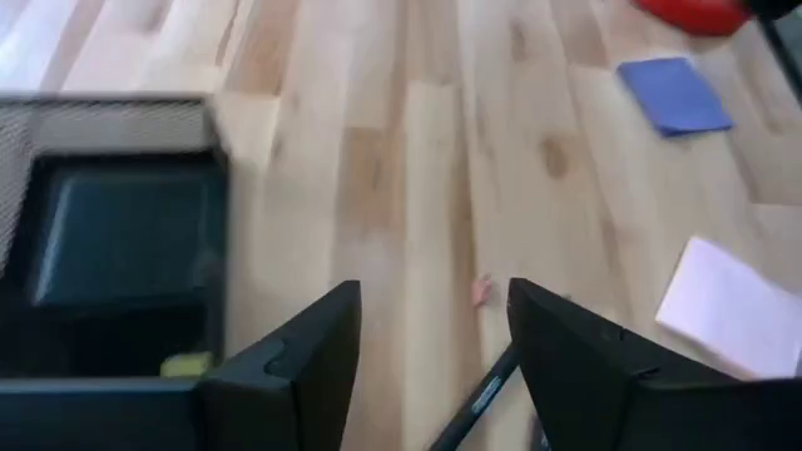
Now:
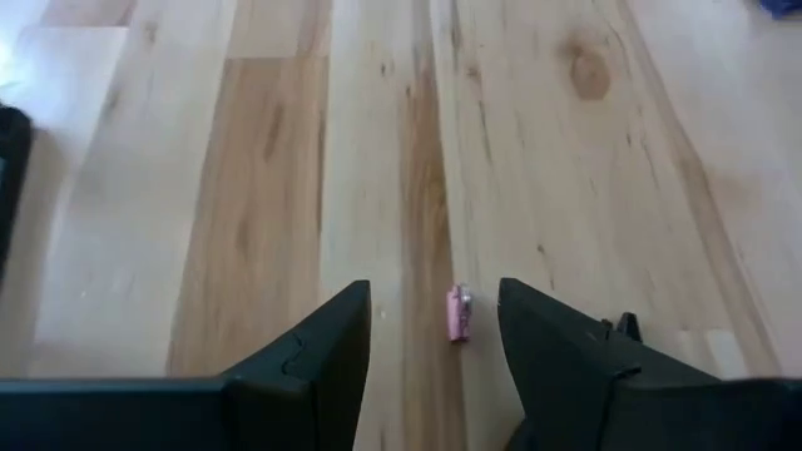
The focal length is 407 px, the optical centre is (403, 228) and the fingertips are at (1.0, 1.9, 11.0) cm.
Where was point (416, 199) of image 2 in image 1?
[457, 226]
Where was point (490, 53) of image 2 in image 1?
[500, 142]
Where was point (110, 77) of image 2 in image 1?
[274, 129]
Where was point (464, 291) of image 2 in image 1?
[488, 277]
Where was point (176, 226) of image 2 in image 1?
[323, 226]
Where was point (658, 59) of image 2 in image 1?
[596, 157]
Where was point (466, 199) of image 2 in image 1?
[485, 230]
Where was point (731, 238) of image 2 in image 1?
[623, 266]
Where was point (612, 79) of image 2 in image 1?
[569, 166]
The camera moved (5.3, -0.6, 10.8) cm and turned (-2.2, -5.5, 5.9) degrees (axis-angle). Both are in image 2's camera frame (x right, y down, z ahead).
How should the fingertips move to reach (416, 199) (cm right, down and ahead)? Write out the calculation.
In image 1: (457, 226)
Lens distortion: small
With the camera's turn undone = (457, 226) rotated by (2.2, 5.5, -5.9) degrees = (496, 203)
Shift in x = 496 - 416 = 80 px
Pixels from centre = 496 - 403 = 93 px
Depth = (focal length * move right - pixels from centre * move ahead) / shift = (407 * 5.3 - 93 * 10.8) / 80 = (2157.1 - 1004.4) / 80 = 1152.7 / 80 = 14.4 cm
Right of the camera = (x - centre x) * depth / focal length = (416 - 403) * 14.4 / 407 = 0.5 cm
Down from the camera = (y - centre y) * depth / focal length = (199 - 228) * 14.4 / 407 = -1.0 cm
Offset = (right, down, depth) - fingertips = (0.5, -1.0, 14.4) - (1.0, 1.9, 11.0) = (-0.5, -2.9, 3.4) cm
Between the fingers? no
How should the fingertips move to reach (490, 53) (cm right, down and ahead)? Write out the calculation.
In image 1: (500, 142)
Lens distortion: small
With the camera's turn undone = (500, 142) rotated by (2.2, 5.5, -5.9) degrees = (533, 111)
Shift in y = 111 - 53 = 58 px
Pixels from centre = 111 - 228 = -117 px
Depth = (focal length * move down - pixels from centre * move ahead) / shift = (407 * (-0.6) - (-117) * 10.8) / 58 = (-244.2 - (-1263.6)) / 58 = 1019.4 / 58 = 17.6 cm
Right of the camera = (x - centre x) * depth / focal length = (490 - 403) * 17.6 / 407 = 3.8 cm
Down from the camera = (y - centre y) * depth / focal length = (53 - 228) * 17.6 / 407 = -7.6 cm
Offset = (right, down, depth) - fingertips = (3.8, -7.6, 17.6) - (1.0, 1.9, 11.0) = (2.8, -9.5, 6.6) cm
Between the fingers? no
